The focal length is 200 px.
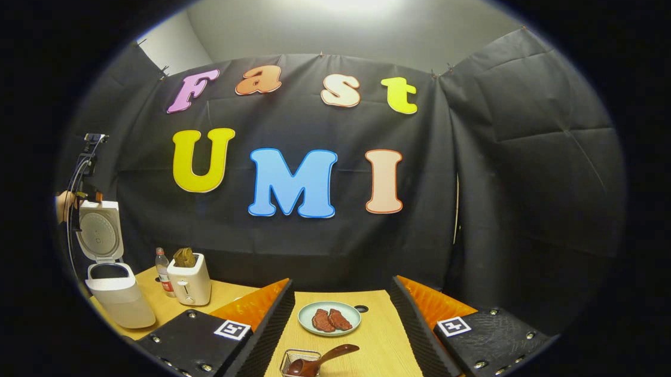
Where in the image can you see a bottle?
(163, 272)

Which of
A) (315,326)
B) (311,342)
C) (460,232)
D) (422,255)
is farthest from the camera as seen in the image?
(422,255)

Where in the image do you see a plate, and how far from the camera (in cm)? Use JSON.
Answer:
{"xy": [312, 326], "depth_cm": 44.7}

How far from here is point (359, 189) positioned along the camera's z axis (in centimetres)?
81.9

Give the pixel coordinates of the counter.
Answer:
(375, 363)

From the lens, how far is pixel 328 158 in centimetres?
81.7

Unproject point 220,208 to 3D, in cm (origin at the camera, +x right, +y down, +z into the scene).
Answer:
(-49.6, 8.9, 72.3)

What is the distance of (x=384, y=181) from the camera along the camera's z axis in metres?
0.826

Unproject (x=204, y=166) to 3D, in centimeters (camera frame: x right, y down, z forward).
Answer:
(-58.4, -12.1, 71.6)

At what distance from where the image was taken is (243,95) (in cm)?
77.0

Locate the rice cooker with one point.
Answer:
[118, 295]

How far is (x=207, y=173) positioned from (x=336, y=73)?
2.823 feet

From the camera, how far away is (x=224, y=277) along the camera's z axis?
0.688m

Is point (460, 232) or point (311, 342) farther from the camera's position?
point (460, 232)

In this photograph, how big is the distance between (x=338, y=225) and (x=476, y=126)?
0.785m

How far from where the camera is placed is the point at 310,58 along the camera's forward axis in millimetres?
860

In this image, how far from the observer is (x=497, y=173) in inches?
20.80

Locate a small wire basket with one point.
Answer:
(301, 368)

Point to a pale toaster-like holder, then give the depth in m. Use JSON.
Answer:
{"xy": [189, 279], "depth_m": 0.426}

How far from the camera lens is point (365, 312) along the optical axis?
544 millimetres

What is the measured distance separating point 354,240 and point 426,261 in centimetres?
36.8

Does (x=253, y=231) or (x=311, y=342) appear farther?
(x=253, y=231)

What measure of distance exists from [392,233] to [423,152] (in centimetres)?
46.4
